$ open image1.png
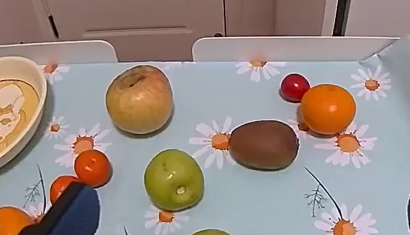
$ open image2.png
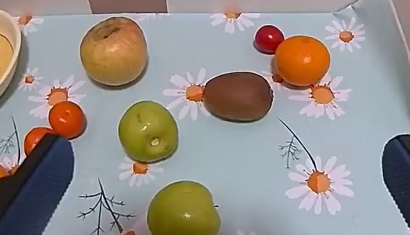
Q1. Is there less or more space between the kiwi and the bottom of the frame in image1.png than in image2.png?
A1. less

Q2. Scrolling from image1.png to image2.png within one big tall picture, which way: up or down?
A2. down

